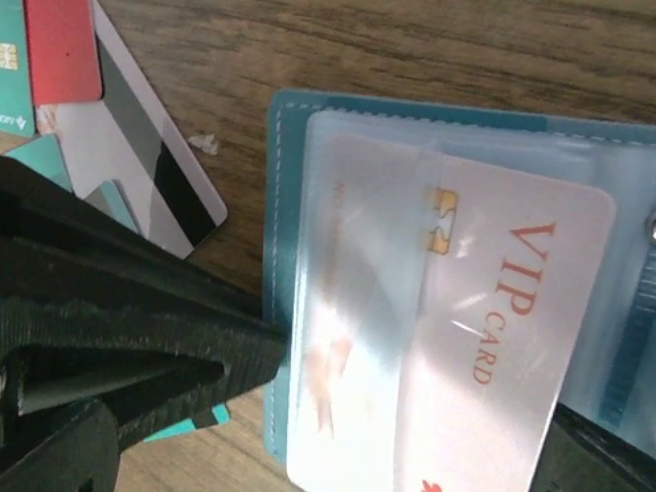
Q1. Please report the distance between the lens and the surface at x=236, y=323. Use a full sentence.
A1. The distance between the lens and the surface at x=236, y=323 is 4.7 in.

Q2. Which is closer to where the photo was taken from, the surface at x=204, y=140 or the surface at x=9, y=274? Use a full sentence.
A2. Comparing the surface at x=204, y=140 and the surface at x=9, y=274, the smaller distance from the camera belongs to the surface at x=9, y=274.

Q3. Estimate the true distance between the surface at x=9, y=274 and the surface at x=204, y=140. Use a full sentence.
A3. Going straight from the surface at x=9, y=274 to the surface at x=204, y=140 covers 2.6 in.

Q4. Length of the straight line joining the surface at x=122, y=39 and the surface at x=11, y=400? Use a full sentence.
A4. The surface at x=122, y=39 and the surface at x=11, y=400 are 4.0 in apart.

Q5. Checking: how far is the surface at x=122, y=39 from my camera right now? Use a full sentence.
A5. The surface at x=122, y=39 has a depth from the camera of 5.7 in.

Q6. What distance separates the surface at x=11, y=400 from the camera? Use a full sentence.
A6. The surface at x=11, y=400 lies at roughly 3.8 in from the camera.

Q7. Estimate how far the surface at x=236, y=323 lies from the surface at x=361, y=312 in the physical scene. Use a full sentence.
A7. The surface at x=236, y=323 lies at a distance from the surface at x=361, y=312 of about 1.2 in.

